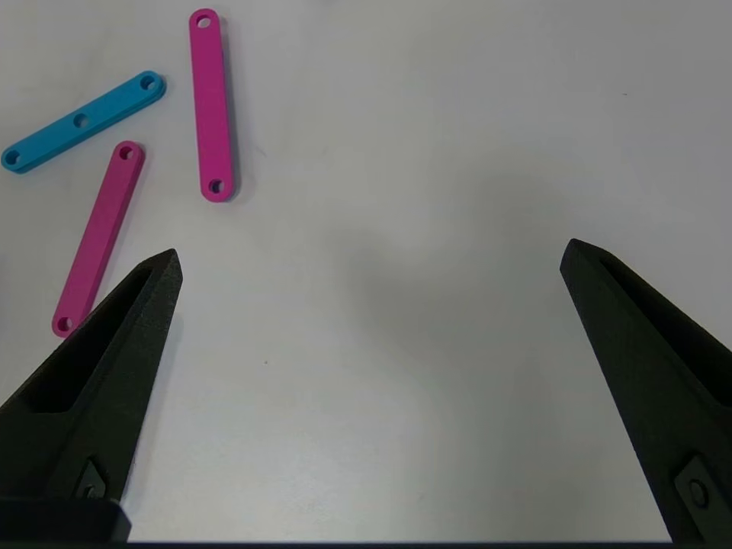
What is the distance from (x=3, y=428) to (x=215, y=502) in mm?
228

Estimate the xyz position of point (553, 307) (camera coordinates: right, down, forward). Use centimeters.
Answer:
(10.4, 1.9, 28.3)

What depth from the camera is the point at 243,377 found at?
282 mm

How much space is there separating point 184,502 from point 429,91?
0.927 feet

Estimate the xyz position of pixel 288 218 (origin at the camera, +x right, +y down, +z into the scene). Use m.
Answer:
(-0.047, -0.034, 0.299)

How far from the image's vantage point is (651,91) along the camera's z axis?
0.305 metres

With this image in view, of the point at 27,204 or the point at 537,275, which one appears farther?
the point at 27,204

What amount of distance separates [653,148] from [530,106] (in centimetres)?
7.4

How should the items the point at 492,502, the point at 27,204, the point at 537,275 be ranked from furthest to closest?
the point at 27,204, the point at 537,275, the point at 492,502

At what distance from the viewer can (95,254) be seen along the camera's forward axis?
294 mm

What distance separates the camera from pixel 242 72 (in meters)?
0.319

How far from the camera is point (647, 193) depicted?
294 millimetres

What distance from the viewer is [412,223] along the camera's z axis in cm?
29.6

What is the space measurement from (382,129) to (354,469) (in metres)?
0.200

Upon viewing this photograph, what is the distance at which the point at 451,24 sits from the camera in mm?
318

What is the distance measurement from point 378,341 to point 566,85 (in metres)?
0.191

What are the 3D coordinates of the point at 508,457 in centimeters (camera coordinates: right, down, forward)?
(7.6, 9.8, 26.9)

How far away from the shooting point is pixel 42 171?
0.313m

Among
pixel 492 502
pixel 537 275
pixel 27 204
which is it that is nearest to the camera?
pixel 492 502

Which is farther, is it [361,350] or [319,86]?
[319,86]

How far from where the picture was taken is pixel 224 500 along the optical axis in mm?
270

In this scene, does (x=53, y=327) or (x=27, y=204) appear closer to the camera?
(x=53, y=327)

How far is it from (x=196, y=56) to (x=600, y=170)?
25.6 centimetres
